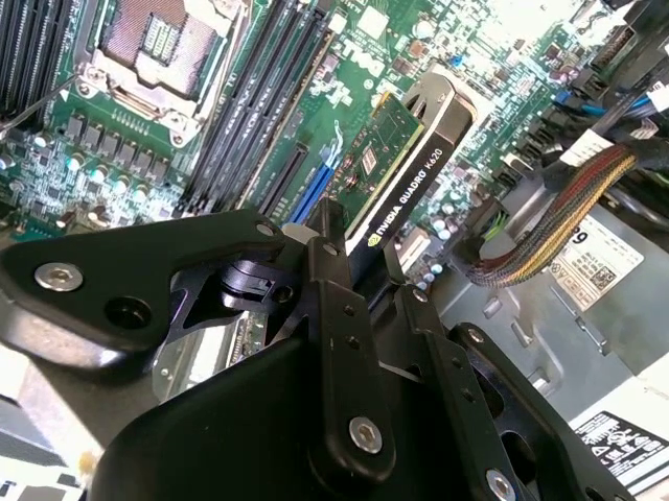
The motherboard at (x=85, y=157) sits 0.255 m from the camera.
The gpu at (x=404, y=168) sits 0.120 m from the camera.
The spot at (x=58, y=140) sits 0.249 m from the camera.
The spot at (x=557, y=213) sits 0.207 m from the camera.
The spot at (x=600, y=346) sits 0.188 m from the camera.
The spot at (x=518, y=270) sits 0.215 m from the camera.
